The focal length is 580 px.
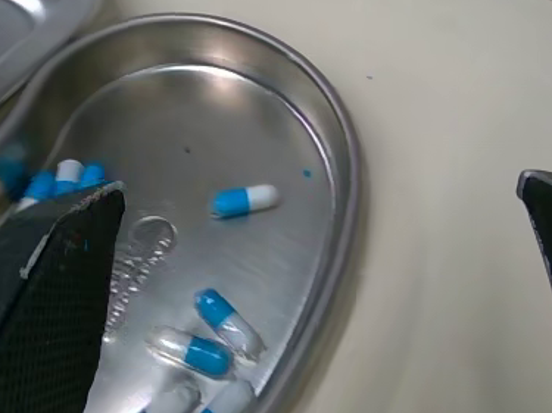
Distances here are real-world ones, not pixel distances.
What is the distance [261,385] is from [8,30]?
0.163m

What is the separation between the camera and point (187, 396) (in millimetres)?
147

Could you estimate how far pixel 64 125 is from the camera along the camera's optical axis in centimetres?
18.5

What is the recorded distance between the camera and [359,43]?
214mm

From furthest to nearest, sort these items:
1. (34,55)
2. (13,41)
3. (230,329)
(13,41)
(34,55)
(230,329)

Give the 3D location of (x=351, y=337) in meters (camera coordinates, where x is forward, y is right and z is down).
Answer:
(0.157, 0.020, 0.035)

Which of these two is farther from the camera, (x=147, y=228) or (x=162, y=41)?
(x=162, y=41)

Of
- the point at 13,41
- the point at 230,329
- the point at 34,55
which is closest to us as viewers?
the point at 230,329

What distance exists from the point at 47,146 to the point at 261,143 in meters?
0.068

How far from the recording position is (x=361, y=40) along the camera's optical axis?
0.215m

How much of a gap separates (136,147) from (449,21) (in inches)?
5.20

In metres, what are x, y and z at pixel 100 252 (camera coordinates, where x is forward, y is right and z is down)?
(0.088, -0.027, 0.007)

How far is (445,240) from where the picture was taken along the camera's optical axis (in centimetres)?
17.2

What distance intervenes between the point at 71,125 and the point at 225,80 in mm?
54

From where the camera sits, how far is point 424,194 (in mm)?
180

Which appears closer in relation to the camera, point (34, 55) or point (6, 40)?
point (34, 55)

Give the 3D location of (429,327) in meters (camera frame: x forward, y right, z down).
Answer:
(0.158, 0.041, 0.032)

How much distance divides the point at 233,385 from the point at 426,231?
7.2 cm

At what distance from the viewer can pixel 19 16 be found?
217 millimetres

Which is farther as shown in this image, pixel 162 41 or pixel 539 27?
pixel 539 27

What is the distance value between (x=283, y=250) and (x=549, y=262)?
3.40 inches

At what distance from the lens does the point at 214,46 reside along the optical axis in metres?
0.194

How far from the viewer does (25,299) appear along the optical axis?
0.065 metres
